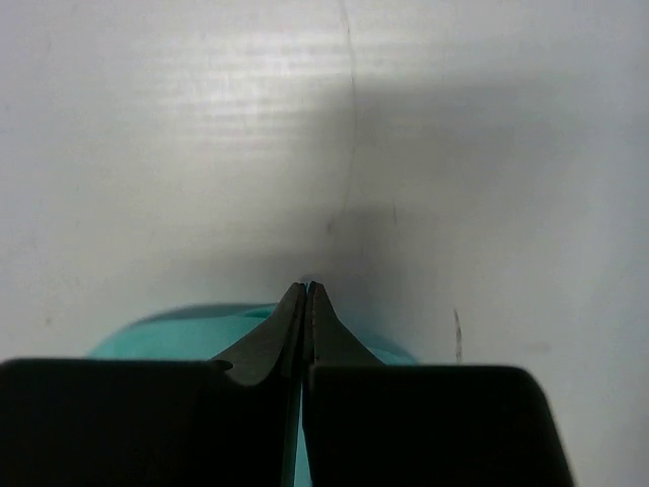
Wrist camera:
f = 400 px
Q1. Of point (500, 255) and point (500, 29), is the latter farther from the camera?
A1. no

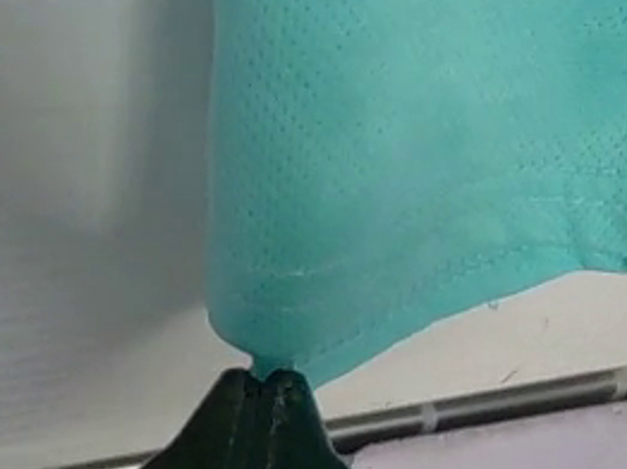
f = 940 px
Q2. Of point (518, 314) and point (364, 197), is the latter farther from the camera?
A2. no

